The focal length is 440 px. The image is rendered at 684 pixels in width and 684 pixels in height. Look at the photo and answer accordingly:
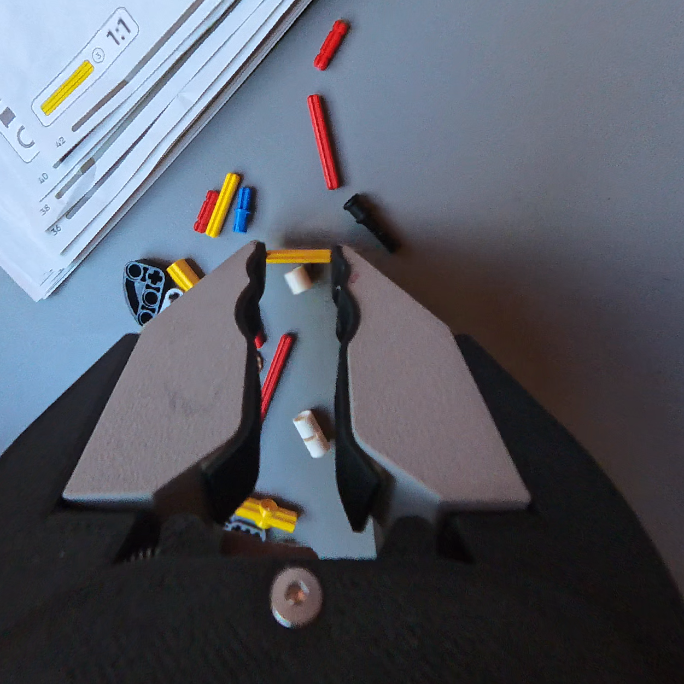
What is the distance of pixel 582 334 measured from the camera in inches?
6.56

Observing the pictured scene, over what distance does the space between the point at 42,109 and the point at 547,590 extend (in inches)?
7.21

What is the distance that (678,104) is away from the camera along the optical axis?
14.4 cm

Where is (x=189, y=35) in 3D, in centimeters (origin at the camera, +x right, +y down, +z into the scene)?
(-4.7, -9.5, 12.2)

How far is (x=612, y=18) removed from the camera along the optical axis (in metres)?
0.135

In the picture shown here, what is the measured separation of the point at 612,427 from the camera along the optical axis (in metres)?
0.177

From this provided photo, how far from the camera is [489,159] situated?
14.8 cm

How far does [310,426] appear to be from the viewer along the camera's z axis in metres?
0.169

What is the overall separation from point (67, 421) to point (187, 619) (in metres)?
0.041

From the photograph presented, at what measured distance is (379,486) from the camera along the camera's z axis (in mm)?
73

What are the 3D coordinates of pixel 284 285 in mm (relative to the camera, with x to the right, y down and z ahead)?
(-22, -22, 160)

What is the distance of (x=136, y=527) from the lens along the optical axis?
6.2cm

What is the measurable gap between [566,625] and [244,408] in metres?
0.051

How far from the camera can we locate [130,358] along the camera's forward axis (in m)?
0.085

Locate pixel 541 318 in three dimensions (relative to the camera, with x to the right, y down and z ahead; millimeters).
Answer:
(70, -10, 165)

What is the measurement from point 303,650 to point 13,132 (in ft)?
0.577

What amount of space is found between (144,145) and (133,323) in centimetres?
6.6
